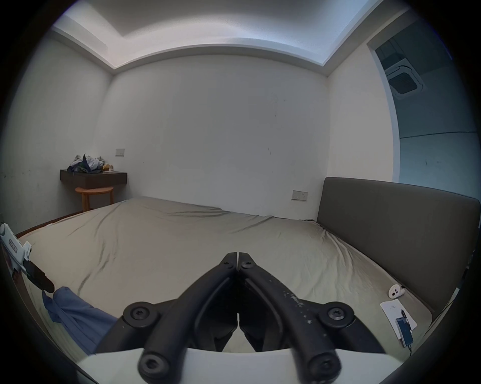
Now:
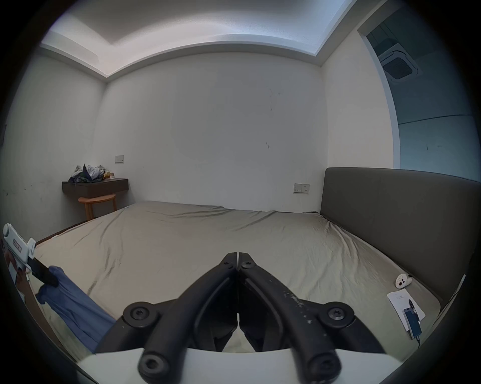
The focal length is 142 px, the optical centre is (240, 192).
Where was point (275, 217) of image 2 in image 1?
[272, 223]
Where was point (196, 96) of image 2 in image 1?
[202, 95]
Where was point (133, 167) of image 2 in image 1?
[133, 161]
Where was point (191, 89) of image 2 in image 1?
[197, 88]
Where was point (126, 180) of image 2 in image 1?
[125, 174]
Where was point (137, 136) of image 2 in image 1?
[140, 130]
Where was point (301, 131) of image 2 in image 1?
[304, 139]
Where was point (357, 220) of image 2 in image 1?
[353, 230]
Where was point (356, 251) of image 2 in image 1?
[351, 260]
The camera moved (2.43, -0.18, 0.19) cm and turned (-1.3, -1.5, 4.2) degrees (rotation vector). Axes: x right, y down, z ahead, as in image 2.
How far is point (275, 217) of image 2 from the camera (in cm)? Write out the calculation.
Same point in image 1: (272, 223)
Lens distortion: small
Without the rotation = (272, 223) rotated by (1.3, 1.5, -4.2) degrees = (278, 217)
Shift in x = 278 - 275 = 3 px, too small to triangulate
Estimated depth: about 121.9 cm
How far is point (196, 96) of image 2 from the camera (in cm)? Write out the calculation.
Same point in image 1: (202, 95)
Lens distortion: too large to triangulate
Estimated depth: about 125.1 cm
